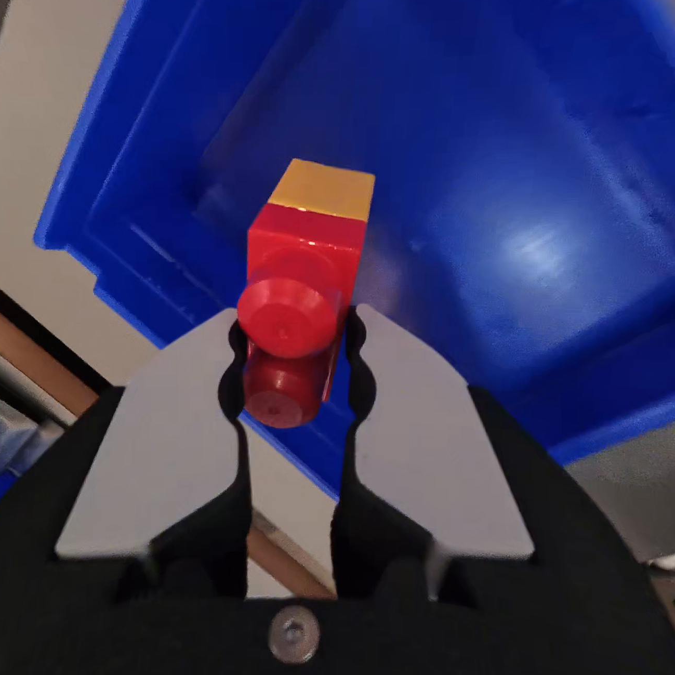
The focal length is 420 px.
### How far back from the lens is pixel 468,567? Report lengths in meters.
~0.062 m

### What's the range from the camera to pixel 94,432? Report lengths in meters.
~0.077 m

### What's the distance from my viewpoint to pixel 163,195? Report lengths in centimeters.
~24.6 cm

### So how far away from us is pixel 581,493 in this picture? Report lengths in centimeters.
~7.3 cm

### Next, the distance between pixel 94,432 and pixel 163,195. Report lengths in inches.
~8.2 in

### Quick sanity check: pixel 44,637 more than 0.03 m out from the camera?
Yes

